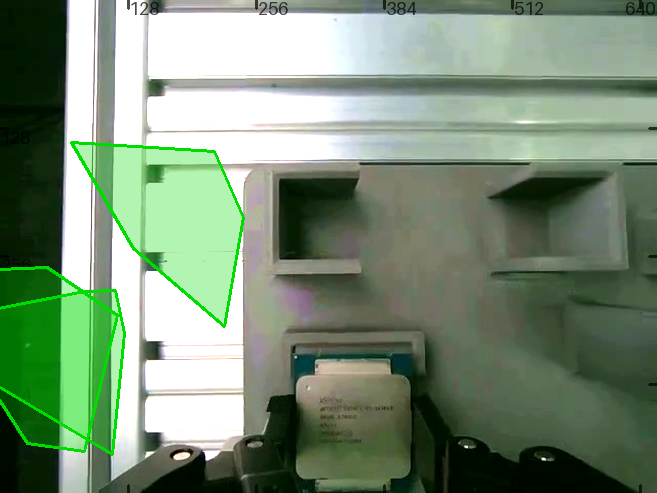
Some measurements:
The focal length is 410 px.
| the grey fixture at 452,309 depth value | 0.178 m |
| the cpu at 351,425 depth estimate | 0.146 m |
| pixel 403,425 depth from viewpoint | 0.147 m |
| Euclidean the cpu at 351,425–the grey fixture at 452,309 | 0.067 m |
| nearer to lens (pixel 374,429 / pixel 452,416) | Pixel 374,429 |
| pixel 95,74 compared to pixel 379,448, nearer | Pixel 379,448 |
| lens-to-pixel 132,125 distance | 0.185 m |
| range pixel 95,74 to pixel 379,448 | 0.201 m |
